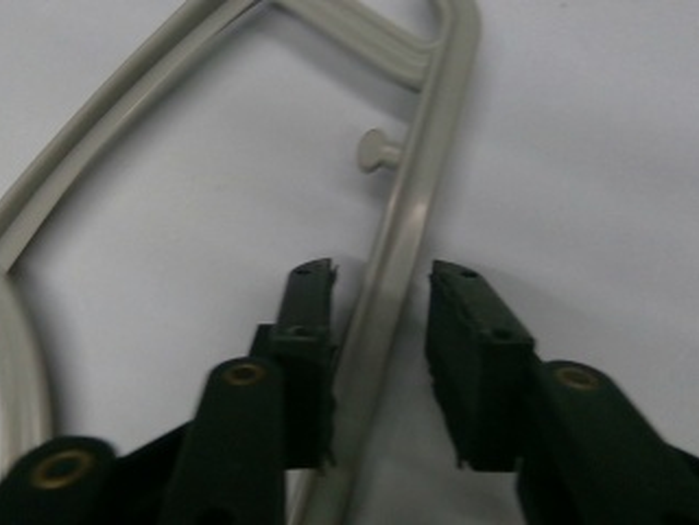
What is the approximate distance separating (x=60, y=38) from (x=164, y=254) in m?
0.089

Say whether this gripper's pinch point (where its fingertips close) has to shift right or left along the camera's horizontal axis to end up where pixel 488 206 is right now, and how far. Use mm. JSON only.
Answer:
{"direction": "right", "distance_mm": 22}

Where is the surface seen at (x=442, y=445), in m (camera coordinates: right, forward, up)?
(0.016, 0.083, -0.032)

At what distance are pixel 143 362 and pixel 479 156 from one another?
0.078 m

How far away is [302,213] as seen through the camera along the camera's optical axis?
0.302 ft

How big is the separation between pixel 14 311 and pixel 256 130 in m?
0.057

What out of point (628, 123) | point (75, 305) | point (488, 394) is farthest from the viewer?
point (628, 123)

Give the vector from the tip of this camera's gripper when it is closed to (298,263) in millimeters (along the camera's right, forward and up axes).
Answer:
(-15, -22, 6)

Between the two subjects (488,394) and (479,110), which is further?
(479,110)

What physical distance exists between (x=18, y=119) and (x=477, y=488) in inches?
5.68

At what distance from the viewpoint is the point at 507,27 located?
0.137 m

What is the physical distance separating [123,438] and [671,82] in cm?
16.3

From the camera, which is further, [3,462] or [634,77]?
[634,77]

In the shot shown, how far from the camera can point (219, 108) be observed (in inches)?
3.79

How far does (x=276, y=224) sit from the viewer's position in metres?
0.091

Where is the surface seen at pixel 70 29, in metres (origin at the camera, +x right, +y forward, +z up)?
(-0.080, 0.133, 0.067)

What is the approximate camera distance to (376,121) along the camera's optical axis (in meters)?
0.098

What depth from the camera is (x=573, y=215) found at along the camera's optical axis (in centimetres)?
9.5

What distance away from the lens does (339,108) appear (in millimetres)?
98

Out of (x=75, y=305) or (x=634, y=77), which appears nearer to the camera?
(x=75, y=305)

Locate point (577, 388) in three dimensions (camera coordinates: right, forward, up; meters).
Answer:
(0.030, 0.063, -0.016)

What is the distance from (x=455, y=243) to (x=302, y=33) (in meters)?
0.059

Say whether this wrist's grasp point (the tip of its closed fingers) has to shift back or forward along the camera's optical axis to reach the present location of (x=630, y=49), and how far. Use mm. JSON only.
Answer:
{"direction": "forward", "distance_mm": 24}

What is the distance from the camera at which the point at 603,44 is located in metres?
0.137

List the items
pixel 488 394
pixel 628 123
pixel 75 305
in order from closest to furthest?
pixel 488 394 → pixel 75 305 → pixel 628 123

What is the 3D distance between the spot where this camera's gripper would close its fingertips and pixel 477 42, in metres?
0.067

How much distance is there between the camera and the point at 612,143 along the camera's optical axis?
0.423ft
